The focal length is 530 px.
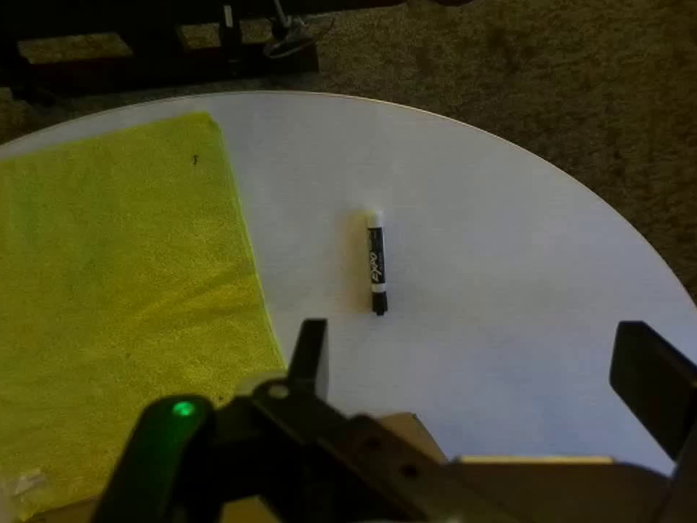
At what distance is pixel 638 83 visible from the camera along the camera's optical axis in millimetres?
1349

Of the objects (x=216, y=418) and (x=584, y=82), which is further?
(x=584, y=82)

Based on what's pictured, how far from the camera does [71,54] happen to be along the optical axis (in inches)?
46.68

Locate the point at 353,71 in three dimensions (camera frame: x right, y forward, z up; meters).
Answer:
(0.014, 1.249, 0.445)

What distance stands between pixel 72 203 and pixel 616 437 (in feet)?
2.338

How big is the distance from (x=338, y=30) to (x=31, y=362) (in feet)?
3.165

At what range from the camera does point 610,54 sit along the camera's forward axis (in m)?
1.327

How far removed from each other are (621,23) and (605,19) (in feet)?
0.142

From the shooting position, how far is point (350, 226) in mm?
602

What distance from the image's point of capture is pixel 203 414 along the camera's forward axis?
0.107 metres

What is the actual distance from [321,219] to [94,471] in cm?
37.6

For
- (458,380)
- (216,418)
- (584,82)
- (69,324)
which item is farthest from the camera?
(584,82)

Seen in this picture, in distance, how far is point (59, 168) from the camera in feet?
1.782

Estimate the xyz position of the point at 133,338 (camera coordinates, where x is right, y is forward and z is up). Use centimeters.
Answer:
(-23.1, 58.5, -8.4)

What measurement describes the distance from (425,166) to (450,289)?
148 mm

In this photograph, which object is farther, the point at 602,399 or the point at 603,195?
the point at 603,195

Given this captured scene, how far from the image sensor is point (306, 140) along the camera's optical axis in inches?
22.71

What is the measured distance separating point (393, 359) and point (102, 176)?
376mm

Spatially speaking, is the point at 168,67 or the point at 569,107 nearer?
the point at 168,67

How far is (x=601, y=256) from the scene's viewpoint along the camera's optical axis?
642mm

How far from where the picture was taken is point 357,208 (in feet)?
1.965

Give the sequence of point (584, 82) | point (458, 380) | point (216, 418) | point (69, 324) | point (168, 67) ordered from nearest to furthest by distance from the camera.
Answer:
point (216, 418) → point (69, 324) → point (458, 380) → point (168, 67) → point (584, 82)

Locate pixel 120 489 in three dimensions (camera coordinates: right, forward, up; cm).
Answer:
(-3.7, 8.8, -3.7)
